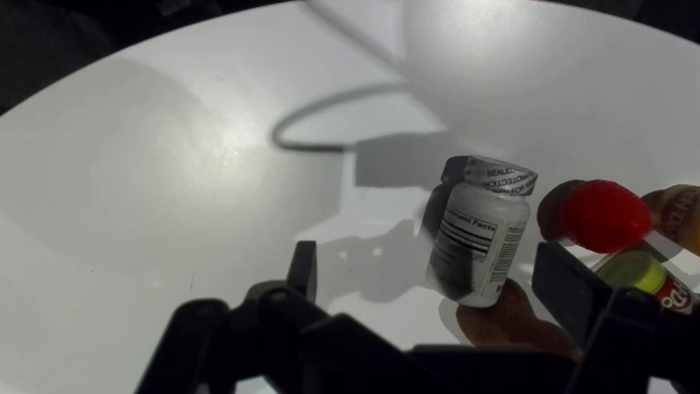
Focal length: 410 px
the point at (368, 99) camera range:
25 cm
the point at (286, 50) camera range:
24 cm
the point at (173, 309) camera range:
29 cm
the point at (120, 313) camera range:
29 cm
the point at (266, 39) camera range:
24 cm
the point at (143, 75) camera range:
25 cm
